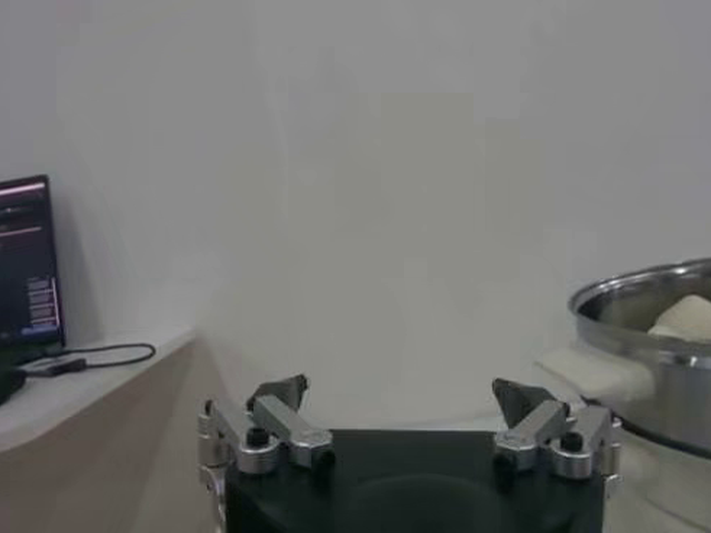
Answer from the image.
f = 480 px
Work out how far the surface at (49,210) is from the camera's viewpoint.
(A) 0.41 m
(B) 0.71 m
(C) 1.25 m
(D) 0.23 m
Answer:
(B)
How far into the scene is the surface at (175,204), counting from the camera?
(A) 0.38 m
(B) 0.72 m
Answer:
(B)
depth of the surface at (459,194)
(A) 0.38 m
(B) 0.68 m
Answer:
(B)
The surface at (383,396): less than 1 m from camera?
(A) No
(B) Yes
Answer:
(B)
